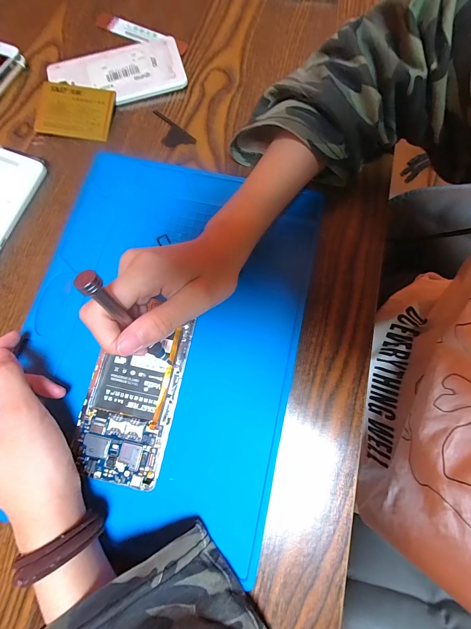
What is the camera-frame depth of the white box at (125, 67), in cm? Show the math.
Edge pixels: (47, 79), (177, 48)
Actual size across the line of sight ≈ 14.4 cm
Size in the image = sqrt((177 - 47)^2 + (79 - 48)^2) = 134 px
Focal length ≈ 290 px
Distance = focal length * actual size / size in the image = 290 * 14.4 / 134 = 31.2 cm
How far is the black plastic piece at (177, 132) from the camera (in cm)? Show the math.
Edge pixels: (152, 111), (195, 144)
Actual size across the line of sight ≈ 5.5 cm
Size in the image = sqrt((195 - 152)^2 + (144 - 111)^2) = 54 px
Distance = focal length * actual size / size in the image = 290 * 5.5 / 54 = 29.5 cm
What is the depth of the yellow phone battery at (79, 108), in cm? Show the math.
Edge pixels: (37, 105), (112, 117)
Actual size across the line of sight ≈ 7.8 cm
Size in the image = sqrt((112 - 37)^2 + (117 - 105)^2) = 76 px
Distance = focal length * actual size / size in the image = 290 * 7.8 / 76 = 29.8 cm
